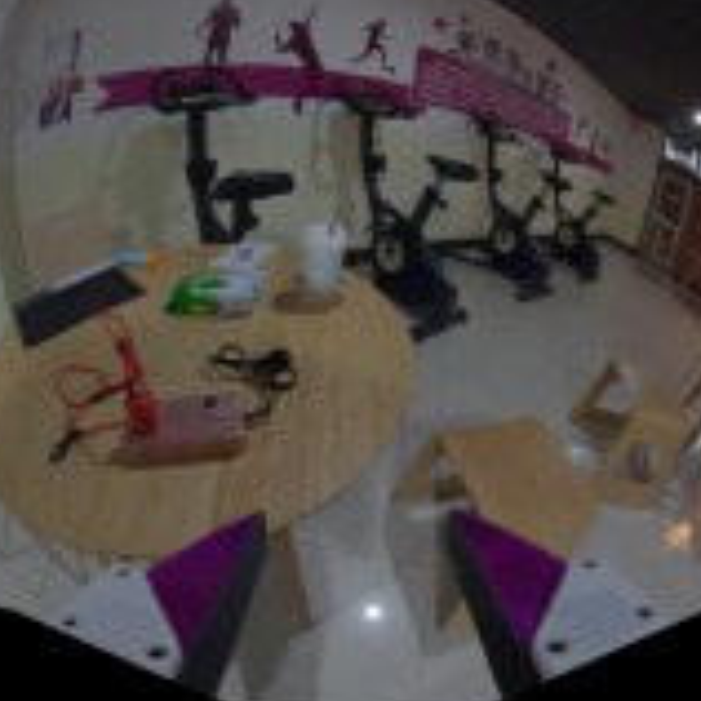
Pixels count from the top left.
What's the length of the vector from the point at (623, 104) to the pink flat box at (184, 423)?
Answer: 7.13 metres.
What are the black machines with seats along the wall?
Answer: They are exercise bikes.
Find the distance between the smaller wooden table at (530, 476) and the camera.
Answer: 0.88 metres.
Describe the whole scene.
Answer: A round wooden table holds a pink box, red and black cables, a green and white packet, a white cup and a flat black item. Behind it, a row of exercise bikes stands along a wall decorated with athlete silhouettes and a pink banner. Low wooden stools sit on the shiny tiled floor to the right, and two gripper fingers with purple pads show at the bottom.
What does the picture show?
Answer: It shows a gripper's view of a cluttered round table in a gym-like room with exercise bikes.
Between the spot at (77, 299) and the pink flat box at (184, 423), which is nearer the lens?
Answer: The pink flat box.
